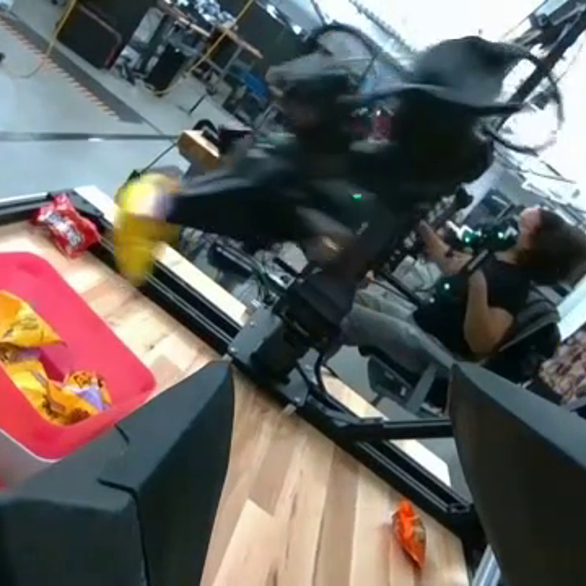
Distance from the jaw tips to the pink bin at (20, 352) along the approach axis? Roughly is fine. 32 cm.
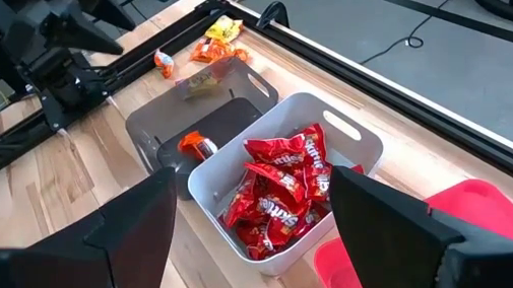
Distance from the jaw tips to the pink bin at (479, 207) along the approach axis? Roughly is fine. 17 cm.
